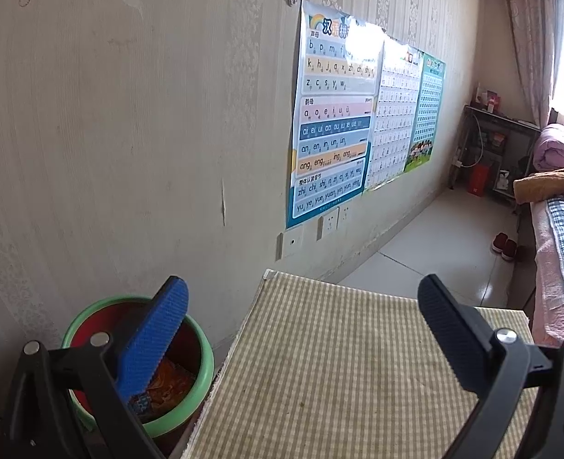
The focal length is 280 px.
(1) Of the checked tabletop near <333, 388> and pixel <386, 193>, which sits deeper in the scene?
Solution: Pixel <386, 193> is further.
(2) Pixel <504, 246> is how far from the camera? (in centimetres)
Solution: 128.5 centimetres from the camera.
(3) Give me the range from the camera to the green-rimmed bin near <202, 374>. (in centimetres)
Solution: It's roughly 32.1 centimetres from the lens.
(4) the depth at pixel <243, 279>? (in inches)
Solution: Close to 29.5 inches.
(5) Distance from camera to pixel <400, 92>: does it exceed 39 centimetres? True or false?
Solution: true
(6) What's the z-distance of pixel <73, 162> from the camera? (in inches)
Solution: Its depth is about 13.4 inches.
